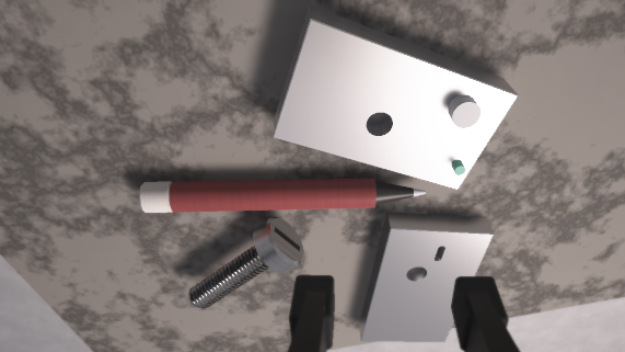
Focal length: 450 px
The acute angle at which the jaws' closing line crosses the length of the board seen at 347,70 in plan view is 22°.
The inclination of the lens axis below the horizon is 55°.
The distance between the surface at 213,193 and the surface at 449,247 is 0.14m.
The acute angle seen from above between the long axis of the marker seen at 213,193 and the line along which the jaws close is 3°.
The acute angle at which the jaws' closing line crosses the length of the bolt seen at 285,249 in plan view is 37°.
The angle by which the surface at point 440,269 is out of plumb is 90°.
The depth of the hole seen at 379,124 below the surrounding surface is 0.01m.
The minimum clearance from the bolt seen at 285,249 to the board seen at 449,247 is 0.05m.
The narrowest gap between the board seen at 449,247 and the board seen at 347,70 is 0.03m.
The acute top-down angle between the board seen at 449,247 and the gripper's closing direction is 81°.
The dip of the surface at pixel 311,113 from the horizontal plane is 0°.
